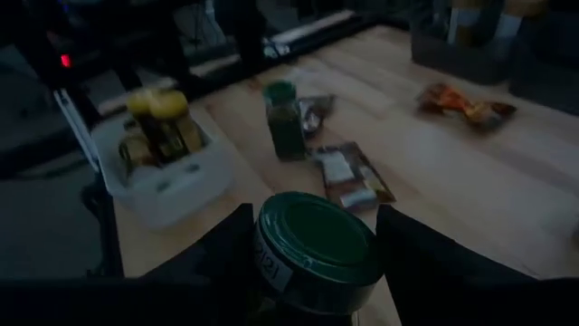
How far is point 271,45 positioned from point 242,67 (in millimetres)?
106

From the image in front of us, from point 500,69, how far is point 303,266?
54.4 centimetres

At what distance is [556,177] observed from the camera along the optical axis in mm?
329

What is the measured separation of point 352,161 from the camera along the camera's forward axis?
39.3cm

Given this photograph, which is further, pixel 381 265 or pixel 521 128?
pixel 521 128

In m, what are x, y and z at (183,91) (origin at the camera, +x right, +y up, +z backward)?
(-0.231, 0.158, -0.627)

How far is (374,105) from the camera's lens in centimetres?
50.2

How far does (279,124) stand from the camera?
0.387 metres

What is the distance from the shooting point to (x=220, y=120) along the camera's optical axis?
1.829 feet

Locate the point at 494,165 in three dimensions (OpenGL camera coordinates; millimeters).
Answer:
(250, 0, -360)

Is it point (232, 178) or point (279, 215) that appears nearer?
point (279, 215)

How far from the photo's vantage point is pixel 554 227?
11.34 inches

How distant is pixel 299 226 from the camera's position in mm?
92

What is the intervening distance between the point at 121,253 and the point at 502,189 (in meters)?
0.457

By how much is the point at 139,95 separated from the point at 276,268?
41.5 cm

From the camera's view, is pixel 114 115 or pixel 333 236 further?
pixel 114 115

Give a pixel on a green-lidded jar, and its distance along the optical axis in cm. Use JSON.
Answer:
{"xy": [315, 244], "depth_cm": 8.7}

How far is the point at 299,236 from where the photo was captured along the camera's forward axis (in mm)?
88
